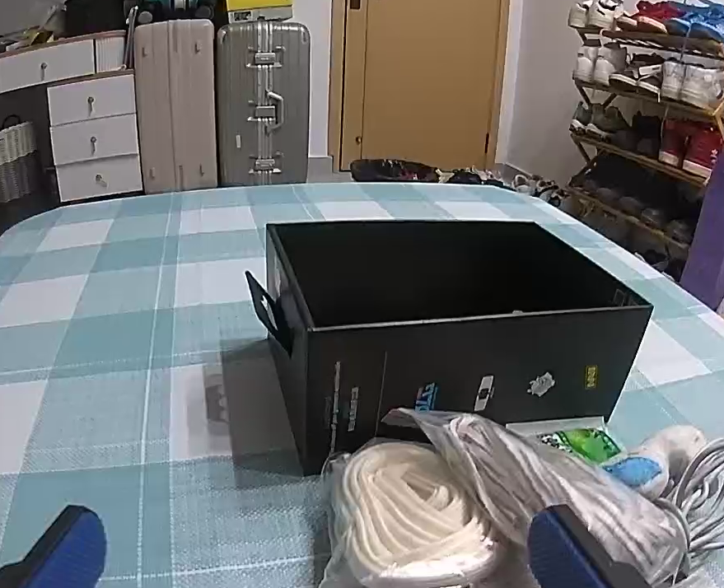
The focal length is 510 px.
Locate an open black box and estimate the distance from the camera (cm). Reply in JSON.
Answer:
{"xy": [474, 341], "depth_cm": 20.0}

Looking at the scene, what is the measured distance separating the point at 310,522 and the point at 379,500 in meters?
0.04

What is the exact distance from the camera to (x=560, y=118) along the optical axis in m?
2.26

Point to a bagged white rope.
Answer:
[408,522]

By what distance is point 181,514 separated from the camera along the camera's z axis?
0.18m

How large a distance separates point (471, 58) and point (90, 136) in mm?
1906

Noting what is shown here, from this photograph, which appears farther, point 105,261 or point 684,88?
point 684,88

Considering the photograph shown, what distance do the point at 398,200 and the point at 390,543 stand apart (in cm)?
50.5

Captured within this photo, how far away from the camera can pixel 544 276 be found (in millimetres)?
309

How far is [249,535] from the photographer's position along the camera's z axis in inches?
7.02

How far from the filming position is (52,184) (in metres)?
1.81

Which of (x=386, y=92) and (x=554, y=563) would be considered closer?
(x=554, y=563)

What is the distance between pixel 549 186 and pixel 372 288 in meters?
2.03

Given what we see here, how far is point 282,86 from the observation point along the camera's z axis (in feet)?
5.91

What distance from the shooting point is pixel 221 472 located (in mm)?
207

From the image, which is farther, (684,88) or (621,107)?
(621,107)

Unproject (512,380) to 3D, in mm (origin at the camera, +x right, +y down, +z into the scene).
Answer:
(68, 37, 218)

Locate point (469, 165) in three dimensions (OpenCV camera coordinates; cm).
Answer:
(60.8, -73.7, 276.7)

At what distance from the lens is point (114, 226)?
0.48 meters
